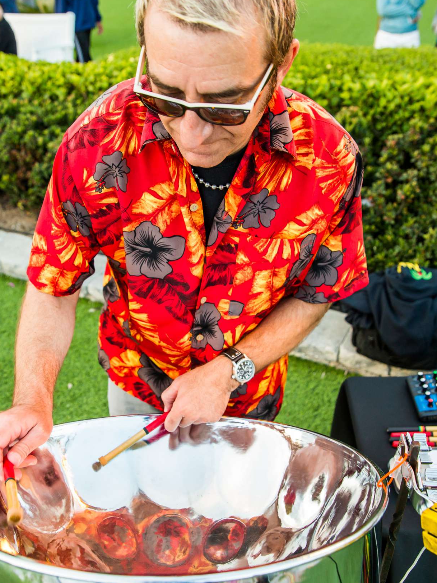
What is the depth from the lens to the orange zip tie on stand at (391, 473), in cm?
75.0
